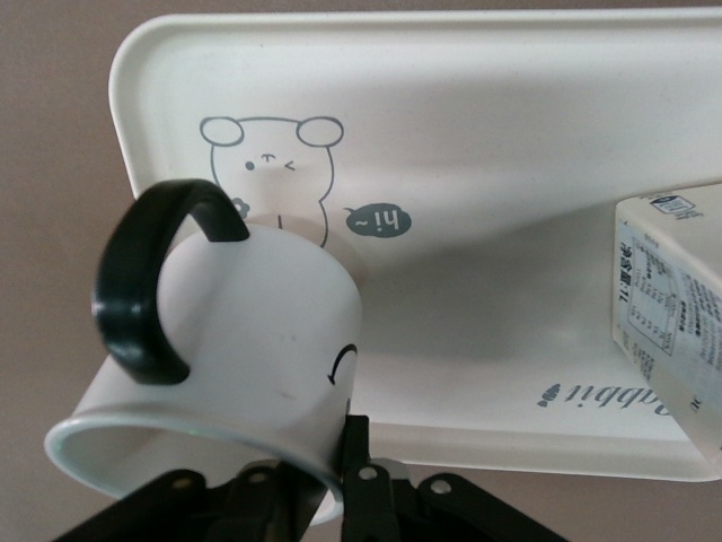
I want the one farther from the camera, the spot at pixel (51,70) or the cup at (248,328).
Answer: spot at pixel (51,70)
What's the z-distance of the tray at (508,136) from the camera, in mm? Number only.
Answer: 169
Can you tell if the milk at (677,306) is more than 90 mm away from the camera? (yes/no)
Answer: Yes
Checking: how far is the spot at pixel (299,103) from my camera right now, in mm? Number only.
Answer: 171
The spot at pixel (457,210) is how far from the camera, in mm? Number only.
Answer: 185
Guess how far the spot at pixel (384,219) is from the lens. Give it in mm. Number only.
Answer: 191
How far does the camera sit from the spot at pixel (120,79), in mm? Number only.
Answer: 164
